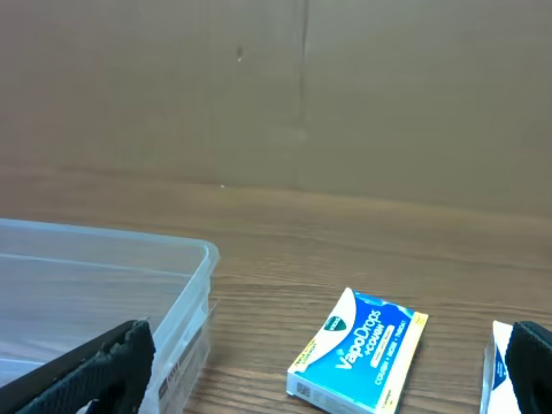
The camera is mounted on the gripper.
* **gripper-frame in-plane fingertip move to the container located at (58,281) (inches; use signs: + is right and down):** [-10, 5]
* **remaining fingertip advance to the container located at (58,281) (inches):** 8
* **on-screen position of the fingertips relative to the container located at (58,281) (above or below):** below
